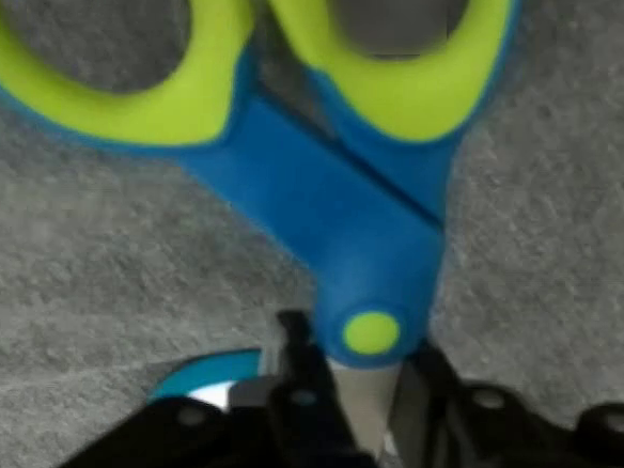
Prompt: Is it more than 0.07 meters from the camera to the spot at (318, 214)?
Response: Yes

Prompt: How far away from the viewer does the spot at (410, 406) sit, in meters? Tell me briefly.
Response: 0.153 meters or so.

Prompt: the spot at (6, 184) further than 0.13 meters from cam
Response: Yes

Prompt: Is it more than 0.27 meters from the camera to the spot at (186, 407)?
Response: No

Prompt: Is distance camera to the spot at (237, 417) smaller than 0.092 meters?
Response: No

Prompt: Check whether the distance from the camera to the spot at (68, 402) is below 0.5 meters.
Response: Yes

